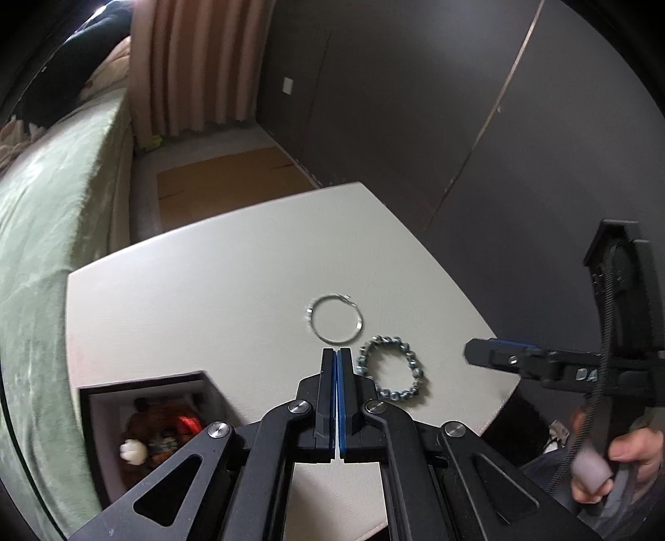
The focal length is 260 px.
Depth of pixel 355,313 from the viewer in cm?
25.0 centimeters
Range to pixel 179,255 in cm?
23.8 centimeters
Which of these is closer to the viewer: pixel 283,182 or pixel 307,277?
Pixel 307,277
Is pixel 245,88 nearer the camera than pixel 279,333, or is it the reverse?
Pixel 279,333
